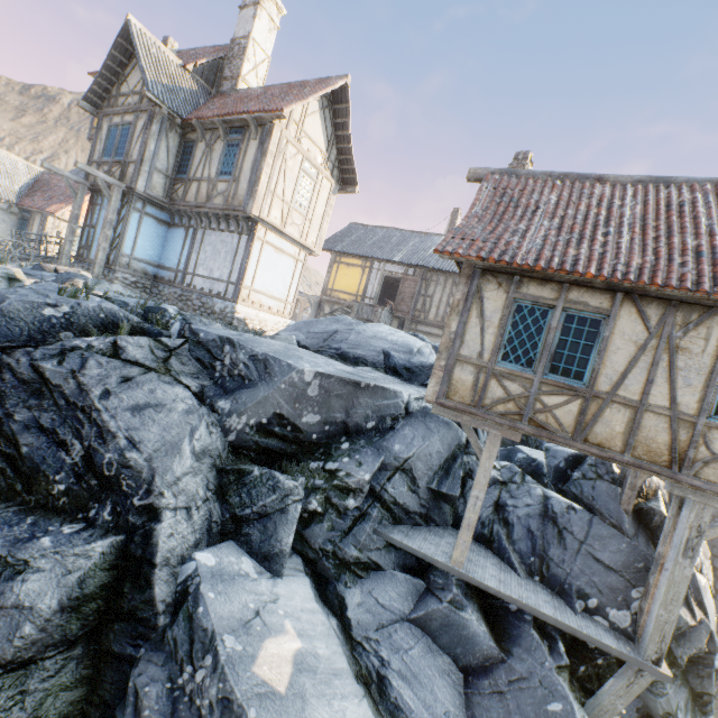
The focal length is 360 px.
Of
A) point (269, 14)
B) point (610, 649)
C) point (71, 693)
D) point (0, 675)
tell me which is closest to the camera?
point (0, 675)

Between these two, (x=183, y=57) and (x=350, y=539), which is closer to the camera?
(x=350, y=539)

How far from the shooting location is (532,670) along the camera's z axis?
20.9 ft

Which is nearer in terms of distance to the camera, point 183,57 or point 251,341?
point 251,341

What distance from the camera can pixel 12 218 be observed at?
22.1 meters

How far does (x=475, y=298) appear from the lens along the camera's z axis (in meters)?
7.32

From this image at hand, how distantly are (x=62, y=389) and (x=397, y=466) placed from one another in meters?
6.51

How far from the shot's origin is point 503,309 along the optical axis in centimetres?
709

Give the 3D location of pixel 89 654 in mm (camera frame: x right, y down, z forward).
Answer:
(-3949, 4326, 5254)

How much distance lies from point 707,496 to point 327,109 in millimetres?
15711

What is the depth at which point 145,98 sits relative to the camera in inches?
522

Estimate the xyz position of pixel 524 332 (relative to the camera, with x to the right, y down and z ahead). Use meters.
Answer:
(3.19, -0.51, 6.91)

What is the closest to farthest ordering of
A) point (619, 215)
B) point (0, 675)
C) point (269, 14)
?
point (0, 675), point (619, 215), point (269, 14)

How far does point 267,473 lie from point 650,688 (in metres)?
10.0

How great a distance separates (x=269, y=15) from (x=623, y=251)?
1871 centimetres

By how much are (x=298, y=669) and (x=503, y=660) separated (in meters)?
3.81

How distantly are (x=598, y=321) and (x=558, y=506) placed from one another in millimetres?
4471

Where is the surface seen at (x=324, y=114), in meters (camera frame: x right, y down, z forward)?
(-1.30, -9.24, 13.60)

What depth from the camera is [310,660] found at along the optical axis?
19.5 feet

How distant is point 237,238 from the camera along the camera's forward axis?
12.8 m

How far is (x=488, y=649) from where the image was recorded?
6789mm

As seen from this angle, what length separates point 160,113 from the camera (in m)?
12.8
